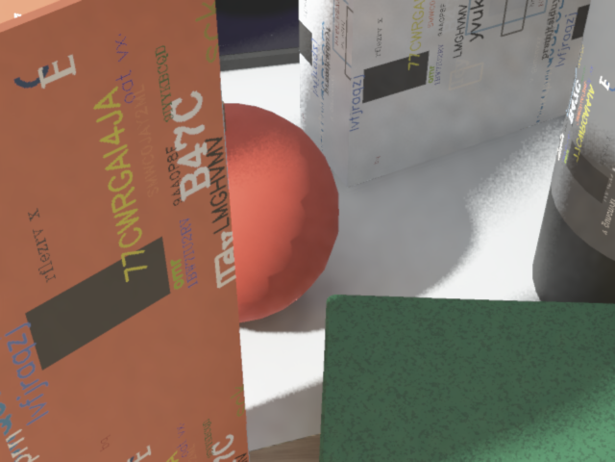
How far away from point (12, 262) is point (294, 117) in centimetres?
26.2

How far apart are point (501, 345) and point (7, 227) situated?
158mm

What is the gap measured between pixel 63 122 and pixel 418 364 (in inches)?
5.64

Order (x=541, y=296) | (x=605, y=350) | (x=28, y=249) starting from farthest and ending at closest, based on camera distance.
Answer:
(x=541, y=296)
(x=605, y=350)
(x=28, y=249)

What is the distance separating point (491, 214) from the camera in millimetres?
364

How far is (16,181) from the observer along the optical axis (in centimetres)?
14.8

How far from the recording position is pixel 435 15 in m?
0.34

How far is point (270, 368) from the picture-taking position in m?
0.31

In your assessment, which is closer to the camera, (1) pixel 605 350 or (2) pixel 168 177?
(2) pixel 168 177

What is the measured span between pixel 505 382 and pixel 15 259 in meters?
0.15

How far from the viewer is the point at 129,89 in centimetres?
15.4

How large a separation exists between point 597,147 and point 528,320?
5.4 cm

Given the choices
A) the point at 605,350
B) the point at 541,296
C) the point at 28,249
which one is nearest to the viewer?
the point at 28,249

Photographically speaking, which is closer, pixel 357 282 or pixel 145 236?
pixel 145 236

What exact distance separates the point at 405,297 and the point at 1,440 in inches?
5.35

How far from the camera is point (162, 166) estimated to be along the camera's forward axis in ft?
0.56

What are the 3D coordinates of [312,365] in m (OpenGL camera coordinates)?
(0.002, -0.044, -0.310)

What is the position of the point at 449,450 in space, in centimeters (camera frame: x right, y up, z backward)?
(3.6, -5.6, -24.2)

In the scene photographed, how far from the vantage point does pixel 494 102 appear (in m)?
0.38

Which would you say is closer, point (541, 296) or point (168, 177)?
point (168, 177)

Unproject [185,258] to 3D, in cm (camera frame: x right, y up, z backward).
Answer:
(-2.4, -0.5, -18.7)

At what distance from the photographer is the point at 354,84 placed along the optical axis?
0.34 metres

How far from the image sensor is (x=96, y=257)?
0.17m
